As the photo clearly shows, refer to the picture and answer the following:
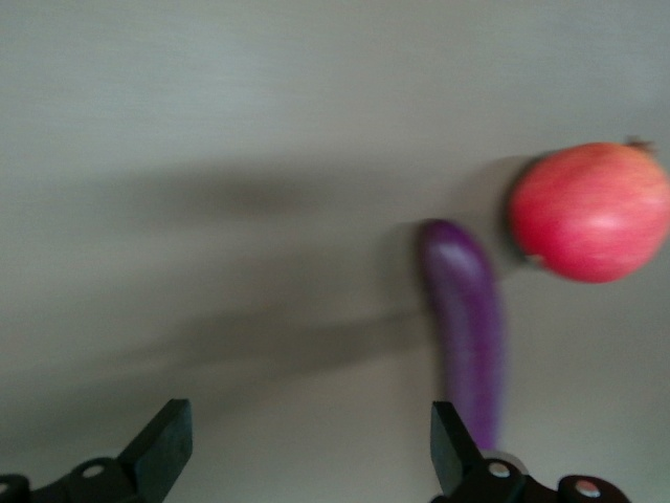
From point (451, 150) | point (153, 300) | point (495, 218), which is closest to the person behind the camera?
point (153, 300)

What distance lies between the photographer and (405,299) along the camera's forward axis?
10.13 inches

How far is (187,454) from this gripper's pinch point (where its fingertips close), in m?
0.049

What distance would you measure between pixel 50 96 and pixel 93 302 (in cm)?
10.0

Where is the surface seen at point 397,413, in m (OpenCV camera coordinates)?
(0.041, 0.108, 0.279)

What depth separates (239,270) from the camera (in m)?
0.224

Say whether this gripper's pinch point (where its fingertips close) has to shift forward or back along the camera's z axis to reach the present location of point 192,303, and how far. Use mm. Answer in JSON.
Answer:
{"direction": "forward", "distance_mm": 58}

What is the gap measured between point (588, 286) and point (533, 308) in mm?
49

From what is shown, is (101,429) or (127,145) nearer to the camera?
(127,145)

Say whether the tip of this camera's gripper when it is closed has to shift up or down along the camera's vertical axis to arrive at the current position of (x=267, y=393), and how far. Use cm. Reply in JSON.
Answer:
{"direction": "down", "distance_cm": 2.2}

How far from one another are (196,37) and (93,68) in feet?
0.158

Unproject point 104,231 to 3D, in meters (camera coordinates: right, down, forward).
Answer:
(-0.117, -0.012, 0.201)

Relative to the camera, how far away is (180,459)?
142mm

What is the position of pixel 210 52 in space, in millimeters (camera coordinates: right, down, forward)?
(-61, -97, 193)

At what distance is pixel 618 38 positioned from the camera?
0.248 meters

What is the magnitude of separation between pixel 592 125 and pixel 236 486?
0.328 metres

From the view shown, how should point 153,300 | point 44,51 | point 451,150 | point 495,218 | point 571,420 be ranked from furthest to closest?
1. point 571,420
2. point 495,218
3. point 451,150
4. point 153,300
5. point 44,51

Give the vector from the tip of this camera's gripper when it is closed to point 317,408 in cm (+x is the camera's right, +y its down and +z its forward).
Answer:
(-0.3, 3.6, 9.7)

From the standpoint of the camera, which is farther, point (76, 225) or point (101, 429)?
point (101, 429)

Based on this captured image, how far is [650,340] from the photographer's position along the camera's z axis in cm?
33.1

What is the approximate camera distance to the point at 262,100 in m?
0.205

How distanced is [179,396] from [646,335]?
0.357 m

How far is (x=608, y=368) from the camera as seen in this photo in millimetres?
326

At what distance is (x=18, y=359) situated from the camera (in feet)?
0.678

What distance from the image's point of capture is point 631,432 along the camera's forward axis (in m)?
0.355

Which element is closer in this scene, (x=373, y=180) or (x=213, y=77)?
(x=213, y=77)

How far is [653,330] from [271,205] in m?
0.326
